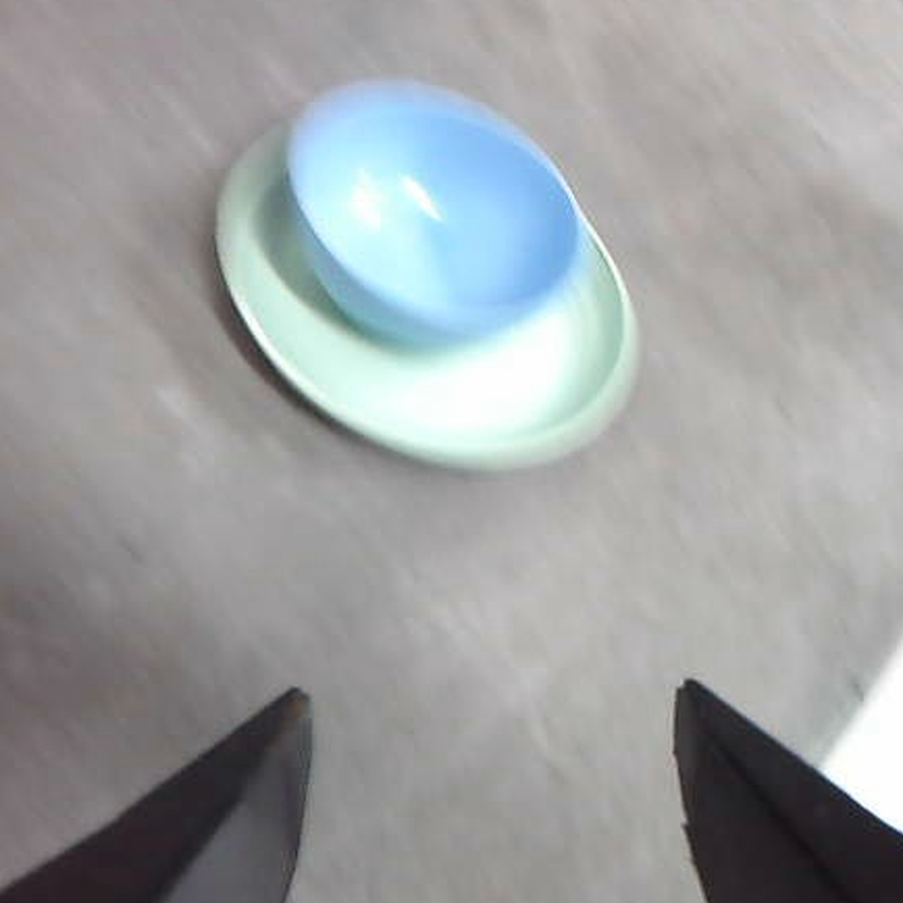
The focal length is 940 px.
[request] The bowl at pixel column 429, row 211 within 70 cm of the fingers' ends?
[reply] Yes.
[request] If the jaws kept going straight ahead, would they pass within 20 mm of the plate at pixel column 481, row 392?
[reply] No.
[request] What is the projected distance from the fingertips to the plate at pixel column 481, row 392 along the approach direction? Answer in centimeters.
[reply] The plate at pixel column 481, row 392: 33.0 cm.
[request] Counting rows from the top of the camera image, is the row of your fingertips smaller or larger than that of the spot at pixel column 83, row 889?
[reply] The row number is smaller for the fingertips.
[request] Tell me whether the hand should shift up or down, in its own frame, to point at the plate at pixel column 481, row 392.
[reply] It's down.
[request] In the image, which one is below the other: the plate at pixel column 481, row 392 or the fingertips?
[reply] In the image, the fingertips are below the plate at pixel column 481, row 392.
